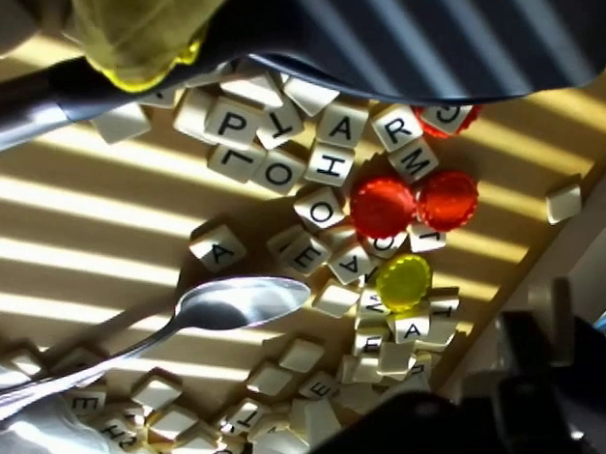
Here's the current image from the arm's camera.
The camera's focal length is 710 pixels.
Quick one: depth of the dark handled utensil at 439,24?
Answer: 24.6 cm
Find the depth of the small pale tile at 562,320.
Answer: 14.7 cm
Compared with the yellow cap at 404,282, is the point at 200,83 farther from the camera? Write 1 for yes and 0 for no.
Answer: 0
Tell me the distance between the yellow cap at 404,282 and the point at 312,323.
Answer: 5.3 cm
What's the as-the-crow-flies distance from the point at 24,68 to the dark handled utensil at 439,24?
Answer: 14.5 cm
